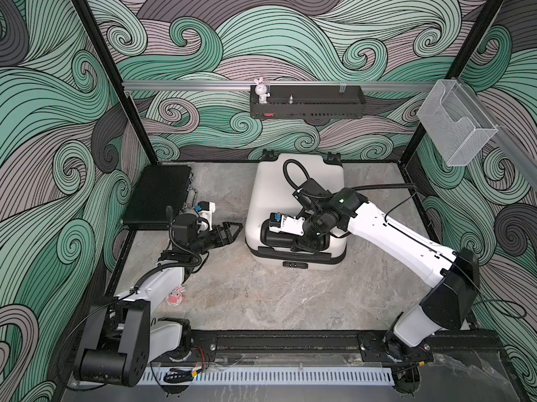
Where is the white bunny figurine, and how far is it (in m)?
(260, 89), 0.896 m
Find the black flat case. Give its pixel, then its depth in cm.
(159, 197), 106.7 cm
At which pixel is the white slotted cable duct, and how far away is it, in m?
(380, 376), 0.709 m
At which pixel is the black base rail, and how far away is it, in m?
(224, 344), 0.762 m
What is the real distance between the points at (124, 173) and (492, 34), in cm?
133.2
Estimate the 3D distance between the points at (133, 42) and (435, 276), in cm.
105.3
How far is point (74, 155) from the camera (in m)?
0.770
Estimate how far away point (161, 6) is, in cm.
79.3
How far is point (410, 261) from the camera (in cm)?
46.8
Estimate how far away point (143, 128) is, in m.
1.127
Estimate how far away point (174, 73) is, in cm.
95.2
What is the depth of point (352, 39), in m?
0.862
